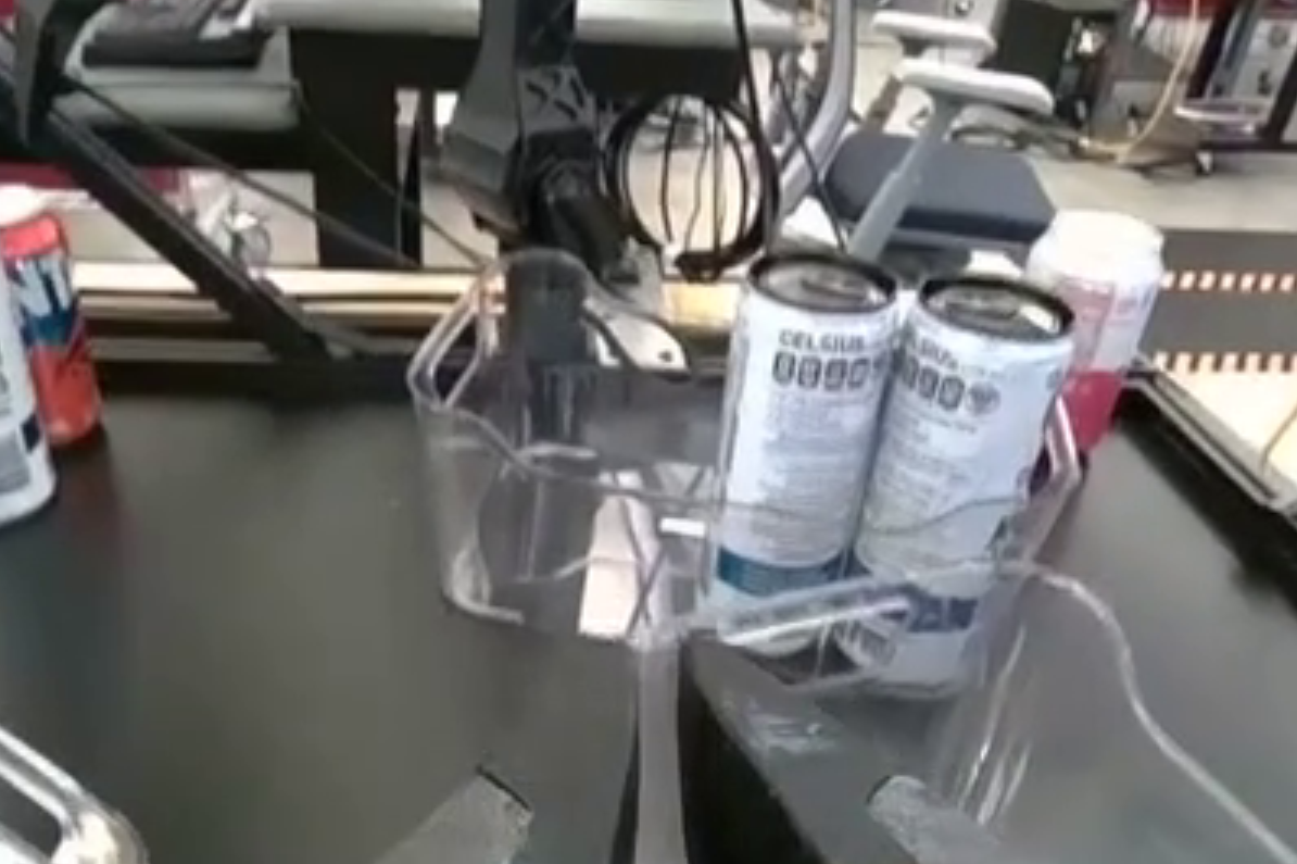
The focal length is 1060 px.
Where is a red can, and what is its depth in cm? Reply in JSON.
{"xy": [24, 223], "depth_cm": 49.9}
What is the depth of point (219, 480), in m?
0.539
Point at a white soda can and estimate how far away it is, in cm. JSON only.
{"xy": [813, 324], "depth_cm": 31.6}
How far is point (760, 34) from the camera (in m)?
0.894
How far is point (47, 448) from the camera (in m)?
0.510
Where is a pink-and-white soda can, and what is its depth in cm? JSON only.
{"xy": [1096, 259], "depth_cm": 53.7}
